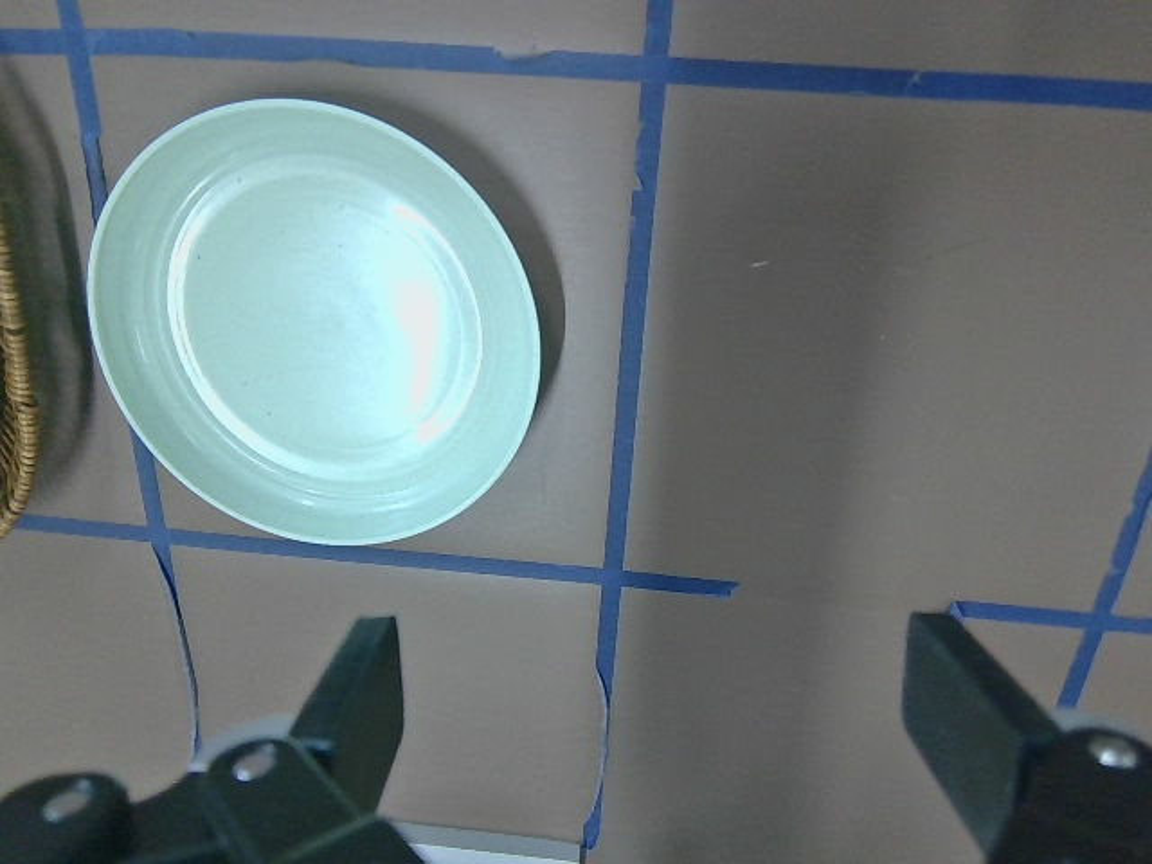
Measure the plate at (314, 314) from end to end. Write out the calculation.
Real size ≈ 19.6 cm
Edge pixels: (143, 152), (482, 491)
Apparent size = √((482 - 143)² + (491 - 152)²) = 479 px
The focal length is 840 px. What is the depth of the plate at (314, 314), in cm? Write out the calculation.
Depth = focal length · real size / apparent size = 840 · 19.6 / 479 = 34.4 cm
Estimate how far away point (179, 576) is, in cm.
45.0
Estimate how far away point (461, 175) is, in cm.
35.2
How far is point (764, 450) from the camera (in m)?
0.391
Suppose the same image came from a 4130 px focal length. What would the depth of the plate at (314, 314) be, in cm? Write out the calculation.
Depth = focal length · real size / apparent size = 4130 · 19.6 / 479 = 169.0 cm
